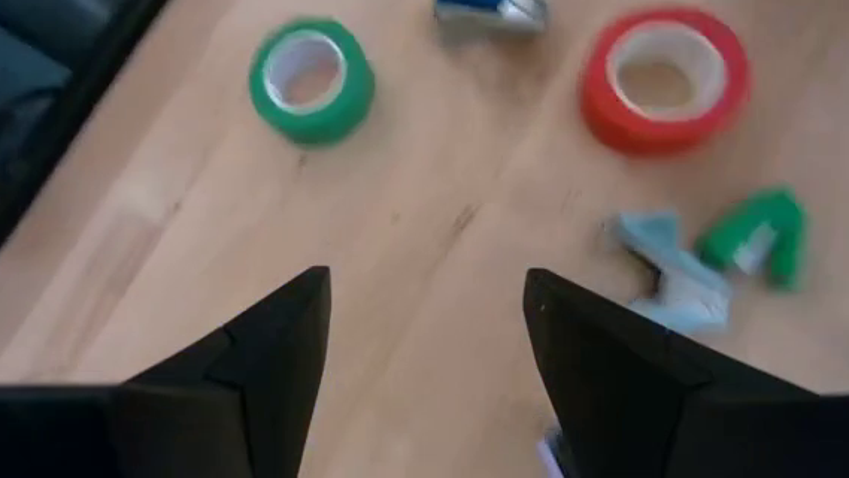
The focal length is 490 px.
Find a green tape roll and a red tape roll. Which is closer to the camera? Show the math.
Green tape roll: at (311, 42), depth ~ 24.1 cm
Red tape roll: at (676, 36), depth ~ 20.3 cm
Comparison: 20.3 < 24.1
Closer: red tape roll
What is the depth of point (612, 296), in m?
0.21
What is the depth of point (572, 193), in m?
0.22
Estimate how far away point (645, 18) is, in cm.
20.5
